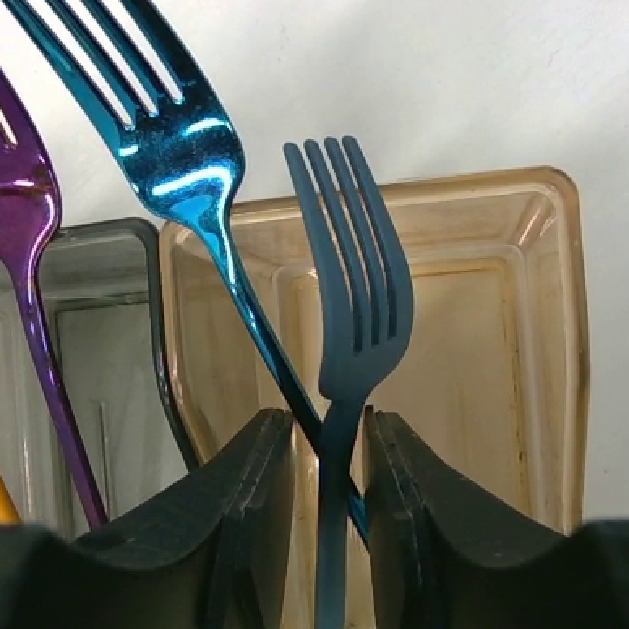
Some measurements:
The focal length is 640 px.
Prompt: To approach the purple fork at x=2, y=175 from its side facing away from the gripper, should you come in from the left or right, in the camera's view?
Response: left

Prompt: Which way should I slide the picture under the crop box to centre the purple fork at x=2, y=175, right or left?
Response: right

